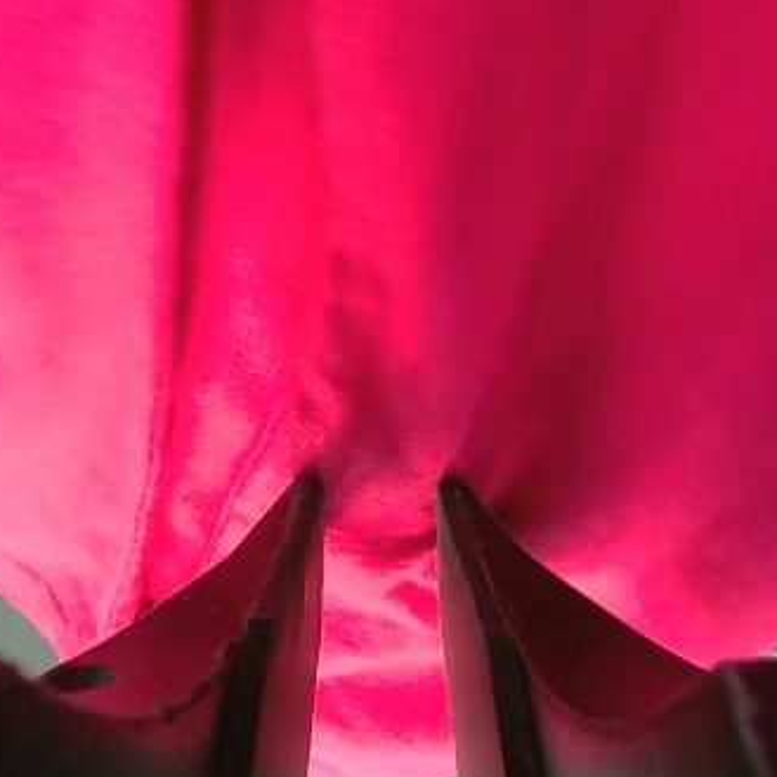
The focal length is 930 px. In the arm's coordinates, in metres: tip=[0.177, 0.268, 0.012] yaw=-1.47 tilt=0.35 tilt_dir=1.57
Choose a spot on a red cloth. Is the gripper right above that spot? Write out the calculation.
Red cloth: pixel (109, 166)
Going straight down, the gripper lands at: (378, 503)
Error right in the picture: about -0.035 m
Error up in the picture: about 0.056 m
Picture right, in the arm's axes = (cos(yaw), sin(yaw)) = (cos(-1.47), sin(-1.47)) = (0.101, -0.995)
Picture up, in the arm's axes = (-sin(yaw), cos(yaw)) = (0.995, 0.101)
Move = error right * picture right + error up * picture up = -0.035 * (0.101, -0.995) + 0.056 * (0.995, 0.101) = (0.052, 0.040) m
Target = tip + move = (0.177, 0.268) + (0.052, 0.040) = (0.229, 0.308) m
Distance to move = sqrt(0.052^2 + 0.040^2) = 0.066 m
Lined up (within 0.02 m)? 0.066 >= 0.02, so no
